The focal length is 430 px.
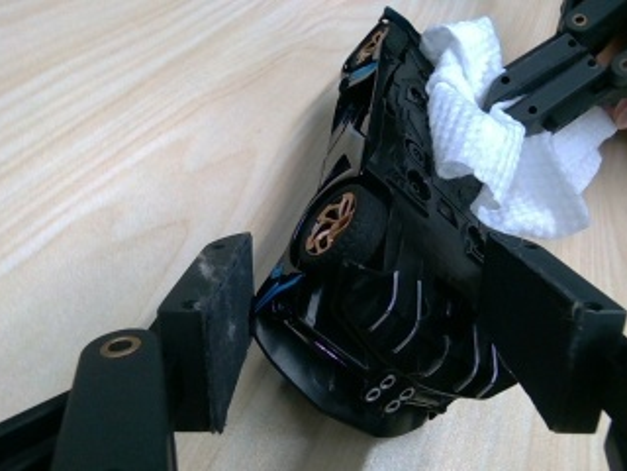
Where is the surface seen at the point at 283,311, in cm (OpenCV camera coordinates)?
(-0.6, 1.5, 8.7)

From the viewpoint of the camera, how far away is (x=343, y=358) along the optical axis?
0.287 feet

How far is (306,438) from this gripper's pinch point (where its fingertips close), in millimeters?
52

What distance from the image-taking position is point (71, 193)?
13.8 cm

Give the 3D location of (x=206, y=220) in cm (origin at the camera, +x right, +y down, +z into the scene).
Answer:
(-3.6, -0.5, 14.5)

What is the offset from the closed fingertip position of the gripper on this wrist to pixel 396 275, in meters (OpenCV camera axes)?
(0.001, 0.001, -0.030)

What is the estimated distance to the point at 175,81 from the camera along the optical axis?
178 millimetres

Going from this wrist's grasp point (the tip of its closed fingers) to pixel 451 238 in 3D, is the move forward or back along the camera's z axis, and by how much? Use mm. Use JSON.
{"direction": "back", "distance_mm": 19}

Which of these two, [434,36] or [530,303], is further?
[434,36]

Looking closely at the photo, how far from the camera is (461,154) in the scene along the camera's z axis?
0.116m

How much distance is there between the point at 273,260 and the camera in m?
0.143

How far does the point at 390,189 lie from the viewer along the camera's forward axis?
92mm

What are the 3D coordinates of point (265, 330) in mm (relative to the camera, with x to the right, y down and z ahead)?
(-10, 20, 89)

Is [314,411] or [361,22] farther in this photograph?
[361,22]

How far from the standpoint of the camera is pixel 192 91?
0.582ft

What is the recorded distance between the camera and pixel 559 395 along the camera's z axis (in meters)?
0.066

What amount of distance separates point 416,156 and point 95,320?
0.319 ft

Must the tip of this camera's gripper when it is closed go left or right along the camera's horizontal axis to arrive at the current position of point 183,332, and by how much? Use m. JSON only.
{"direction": "left", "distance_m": 0.035}

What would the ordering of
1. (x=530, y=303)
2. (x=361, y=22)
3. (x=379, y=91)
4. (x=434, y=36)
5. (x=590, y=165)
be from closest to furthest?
(x=530, y=303)
(x=379, y=91)
(x=434, y=36)
(x=590, y=165)
(x=361, y=22)

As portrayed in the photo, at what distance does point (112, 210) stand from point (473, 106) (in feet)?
0.388

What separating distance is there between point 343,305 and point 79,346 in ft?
0.253

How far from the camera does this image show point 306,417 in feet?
0.388

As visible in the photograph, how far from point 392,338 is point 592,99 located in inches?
5.10

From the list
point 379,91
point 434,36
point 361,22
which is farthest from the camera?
point 361,22

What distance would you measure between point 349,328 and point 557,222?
0.401 ft

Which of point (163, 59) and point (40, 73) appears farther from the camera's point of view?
point (163, 59)
